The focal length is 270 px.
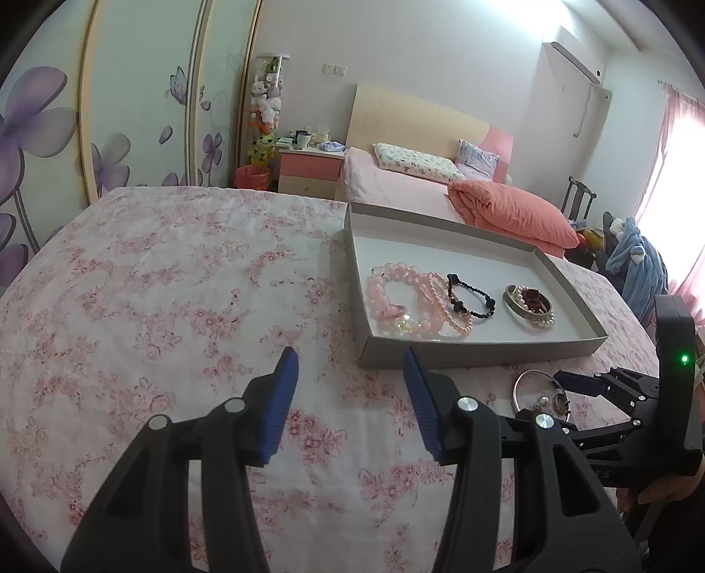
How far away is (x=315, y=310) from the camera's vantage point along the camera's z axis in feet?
0.721

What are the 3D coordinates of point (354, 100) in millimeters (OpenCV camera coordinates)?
(26, -1432, 1714)

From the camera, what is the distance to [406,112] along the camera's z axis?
1.782 metres

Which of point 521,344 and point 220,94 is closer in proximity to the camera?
point 521,344

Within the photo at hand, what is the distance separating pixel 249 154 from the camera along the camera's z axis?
181.4 centimetres

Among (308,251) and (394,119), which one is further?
(394,119)

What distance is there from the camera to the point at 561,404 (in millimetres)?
180

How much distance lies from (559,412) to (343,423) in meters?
0.199

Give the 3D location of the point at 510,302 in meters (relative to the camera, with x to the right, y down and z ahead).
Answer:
(0.182, 0.016, 0.271)

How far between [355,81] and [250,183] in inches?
44.83

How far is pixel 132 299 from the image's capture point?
0.589 ft

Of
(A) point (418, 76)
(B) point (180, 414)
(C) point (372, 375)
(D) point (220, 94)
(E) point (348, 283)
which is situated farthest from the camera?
(A) point (418, 76)

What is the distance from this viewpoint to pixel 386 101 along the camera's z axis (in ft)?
5.664

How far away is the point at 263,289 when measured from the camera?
0.225m

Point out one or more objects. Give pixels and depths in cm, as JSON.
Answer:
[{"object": "nightstand", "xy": [309, 168], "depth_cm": 178.3}, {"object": "orange pillow", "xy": [507, 212], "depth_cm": 109.2}, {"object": "tray", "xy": [485, 348], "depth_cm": 18.2}, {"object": "cloth-covered table", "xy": [154, 287], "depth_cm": 19.6}]

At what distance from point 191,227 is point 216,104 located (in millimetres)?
1594

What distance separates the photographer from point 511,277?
1.090 feet

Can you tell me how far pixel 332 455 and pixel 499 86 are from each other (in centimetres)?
273.5
